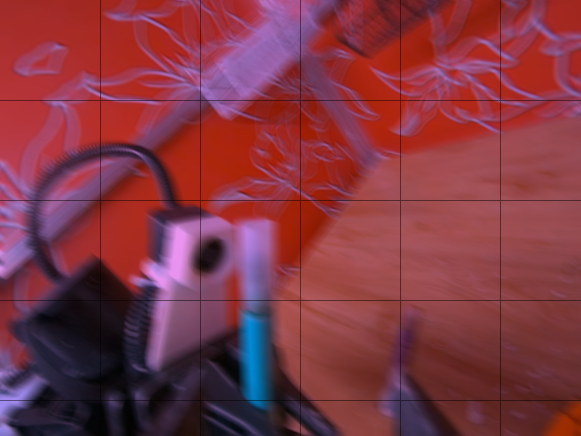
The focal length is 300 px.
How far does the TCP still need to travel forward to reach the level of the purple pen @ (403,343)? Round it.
22 centimeters
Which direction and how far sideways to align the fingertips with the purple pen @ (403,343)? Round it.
right by 14 centimeters
